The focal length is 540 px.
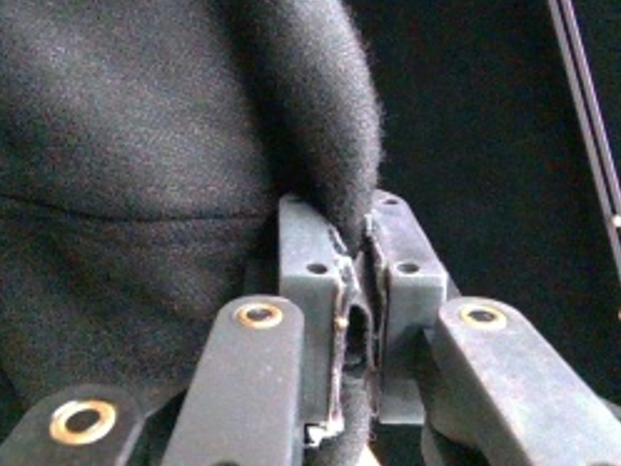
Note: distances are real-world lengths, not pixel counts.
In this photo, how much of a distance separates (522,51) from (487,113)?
5.98 inches

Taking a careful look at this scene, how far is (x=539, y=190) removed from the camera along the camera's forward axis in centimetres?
122.4

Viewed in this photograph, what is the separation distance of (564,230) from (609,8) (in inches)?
18.56

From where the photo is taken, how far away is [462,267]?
4.343ft

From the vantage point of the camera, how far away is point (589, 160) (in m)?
1.17

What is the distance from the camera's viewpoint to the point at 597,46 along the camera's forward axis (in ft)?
3.70

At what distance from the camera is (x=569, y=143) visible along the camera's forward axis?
1182 mm

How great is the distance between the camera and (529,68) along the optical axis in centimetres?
119.4

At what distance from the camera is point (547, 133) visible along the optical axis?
119.9cm

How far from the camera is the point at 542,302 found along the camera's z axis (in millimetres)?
1258

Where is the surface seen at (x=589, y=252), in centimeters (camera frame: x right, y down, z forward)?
(60.7, 4.2, 119.9)

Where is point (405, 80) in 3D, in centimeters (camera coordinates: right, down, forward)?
(23.0, -37.2, 131.4)

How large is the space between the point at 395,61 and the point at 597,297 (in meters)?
0.71

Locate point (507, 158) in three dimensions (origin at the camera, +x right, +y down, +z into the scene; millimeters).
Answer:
(449, -172, 1243)

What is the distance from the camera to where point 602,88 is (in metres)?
1.13

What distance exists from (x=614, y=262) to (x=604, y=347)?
192 mm

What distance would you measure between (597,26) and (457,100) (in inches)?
12.45

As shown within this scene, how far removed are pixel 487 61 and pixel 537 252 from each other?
0.45 metres
